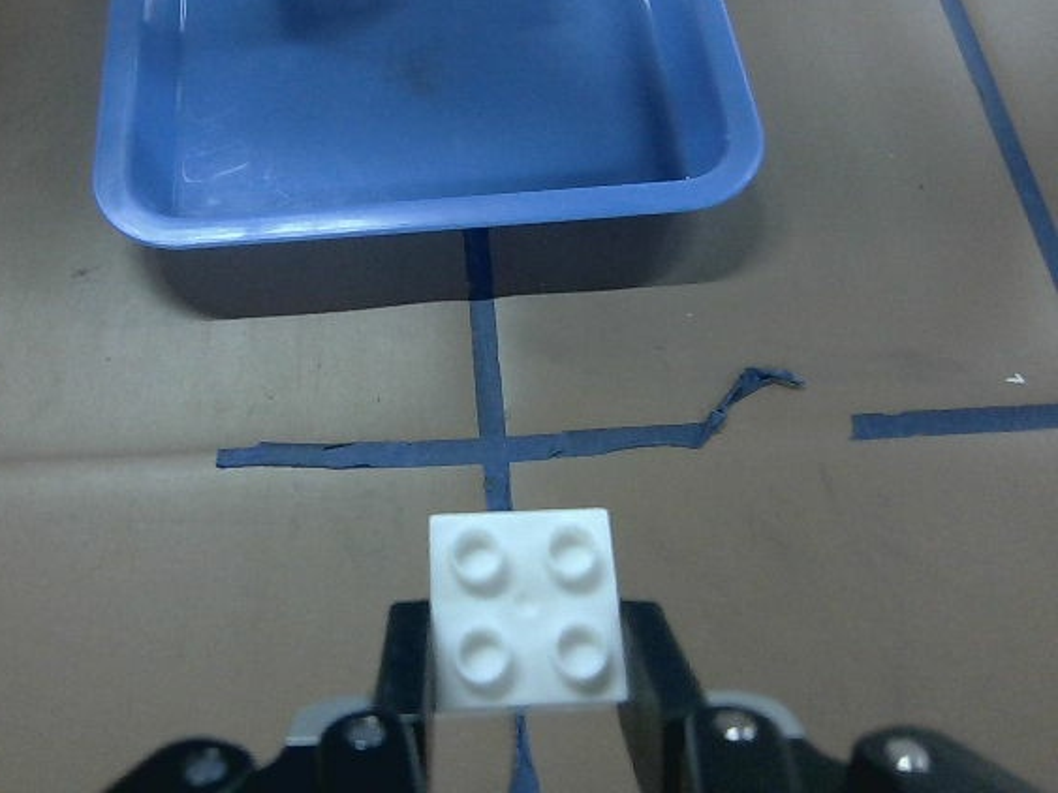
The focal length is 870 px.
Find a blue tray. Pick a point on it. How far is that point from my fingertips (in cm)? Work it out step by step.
Where the fingertips would meet: at (524, 656), depth ~ 16.0 cm
Blue tray: at (538, 70), depth ~ 39.9 cm
Ahead = object depth - fingertip depth = 39.9 - 16.0 = 23.9 cm
Right of the fingertips ~ 2.4 cm
Down from the fingertips ~ -18.2 cm
Distance = sqrt(ahead**2 + right**2 + down**2) = sqrt(23.9**2 + 2.4**2 + (-18.2)**2) = 30.1 cm
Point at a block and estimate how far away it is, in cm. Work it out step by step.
Pixel: (525, 596)
Edges: (524, 511), (531, 705)
Size in pixels = sqrt((531 - 524)**2 + (705 - 511)**2) = 194 px
True size ~ 3.1 cm
Depth = focal length * true size / size in pixels = 870 * 3.1 / 194 = 13.9 cm
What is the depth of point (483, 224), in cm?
32.7
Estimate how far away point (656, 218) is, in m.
0.366
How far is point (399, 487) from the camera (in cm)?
31.7
